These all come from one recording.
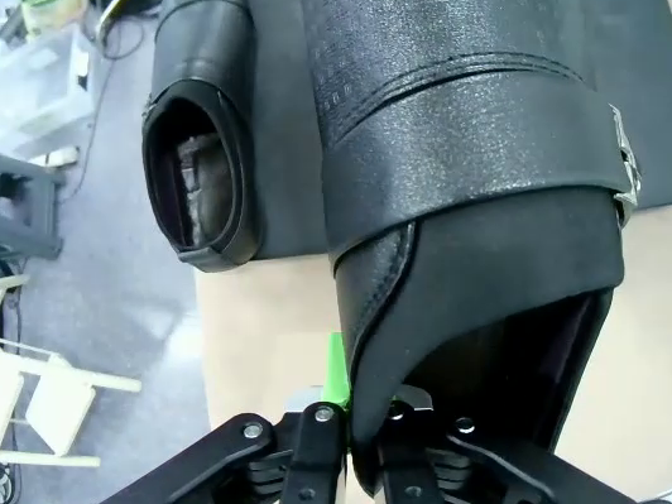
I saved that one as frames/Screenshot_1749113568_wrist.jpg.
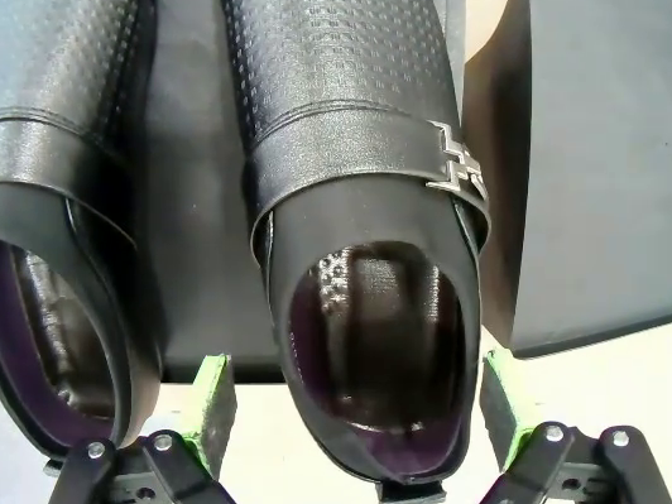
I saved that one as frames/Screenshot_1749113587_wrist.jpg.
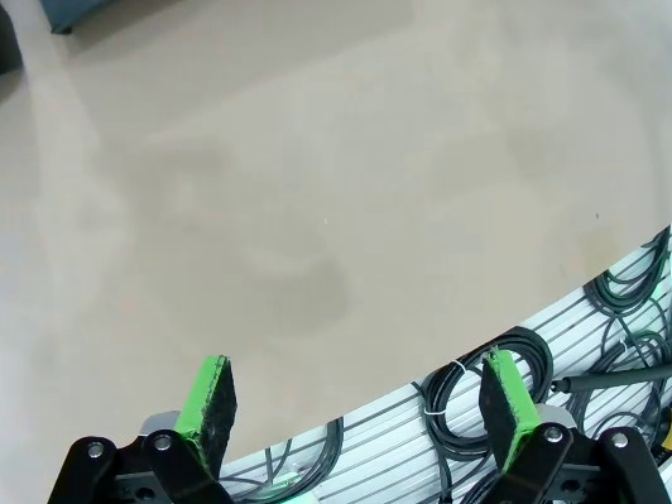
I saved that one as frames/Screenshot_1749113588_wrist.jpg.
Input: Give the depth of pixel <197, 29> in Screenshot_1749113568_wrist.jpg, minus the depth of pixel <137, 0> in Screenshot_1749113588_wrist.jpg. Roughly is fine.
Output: 3 in
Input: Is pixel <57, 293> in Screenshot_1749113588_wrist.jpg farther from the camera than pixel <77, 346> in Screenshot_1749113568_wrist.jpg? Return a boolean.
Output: false
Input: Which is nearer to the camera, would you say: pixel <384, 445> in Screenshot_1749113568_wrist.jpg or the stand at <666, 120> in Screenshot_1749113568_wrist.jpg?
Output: pixel <384, 445> in Screenshot_1749113568_wrist.jpg
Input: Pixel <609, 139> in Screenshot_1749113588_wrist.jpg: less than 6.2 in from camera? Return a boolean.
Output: false
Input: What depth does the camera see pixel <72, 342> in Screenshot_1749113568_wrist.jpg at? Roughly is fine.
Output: about 56 in
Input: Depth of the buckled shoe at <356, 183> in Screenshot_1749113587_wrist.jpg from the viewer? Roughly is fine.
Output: about 5 in
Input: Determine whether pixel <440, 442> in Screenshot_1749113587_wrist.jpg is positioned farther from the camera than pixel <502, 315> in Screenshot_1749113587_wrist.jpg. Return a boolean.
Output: false
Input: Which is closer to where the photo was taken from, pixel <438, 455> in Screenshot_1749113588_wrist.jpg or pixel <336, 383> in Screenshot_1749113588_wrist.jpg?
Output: pixel <336, 383> in Screenshot_1749113588_wrist.jpg
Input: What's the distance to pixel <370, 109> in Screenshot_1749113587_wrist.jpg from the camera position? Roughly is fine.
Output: about 5 in
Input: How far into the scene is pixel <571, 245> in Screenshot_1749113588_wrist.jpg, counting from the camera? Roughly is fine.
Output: about 13 in
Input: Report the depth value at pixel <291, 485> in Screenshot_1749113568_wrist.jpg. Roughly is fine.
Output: about 3 in
